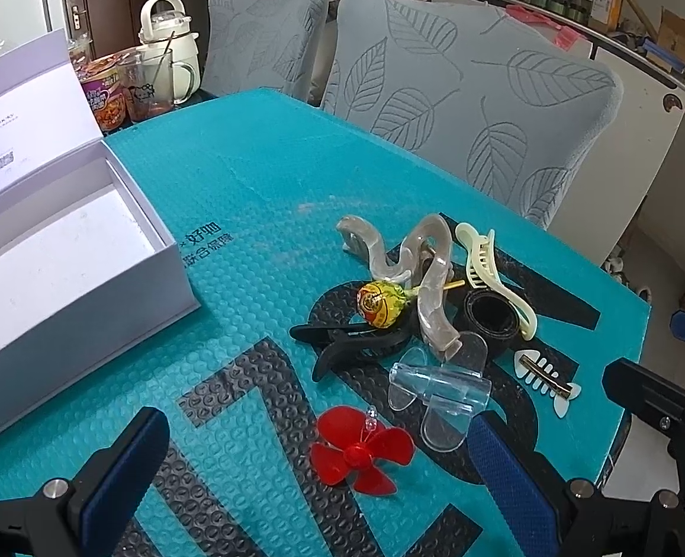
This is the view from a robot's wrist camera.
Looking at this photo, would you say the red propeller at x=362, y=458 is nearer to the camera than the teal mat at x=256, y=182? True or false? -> True
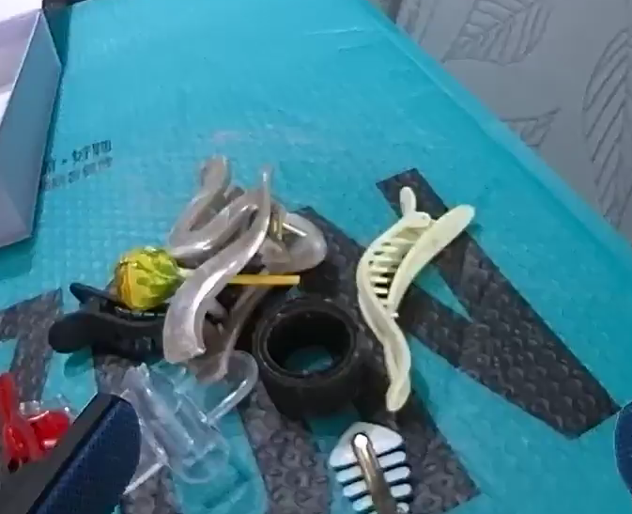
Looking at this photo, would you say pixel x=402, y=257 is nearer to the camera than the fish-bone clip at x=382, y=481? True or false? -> False
